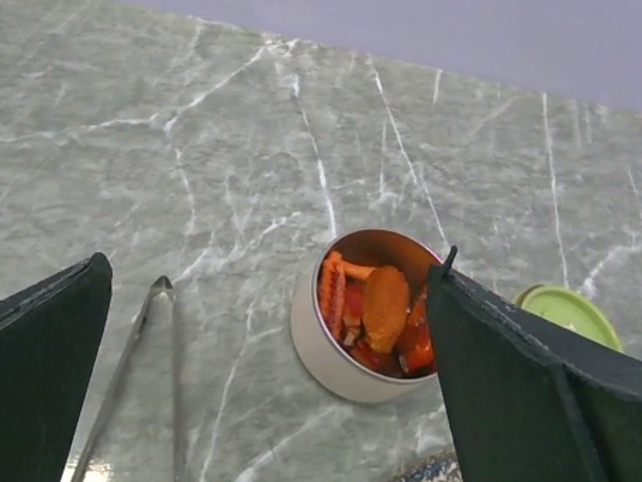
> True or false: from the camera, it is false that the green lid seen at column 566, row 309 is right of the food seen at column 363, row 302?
false
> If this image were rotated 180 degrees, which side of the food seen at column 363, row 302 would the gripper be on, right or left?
right
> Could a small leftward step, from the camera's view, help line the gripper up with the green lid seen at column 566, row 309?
no
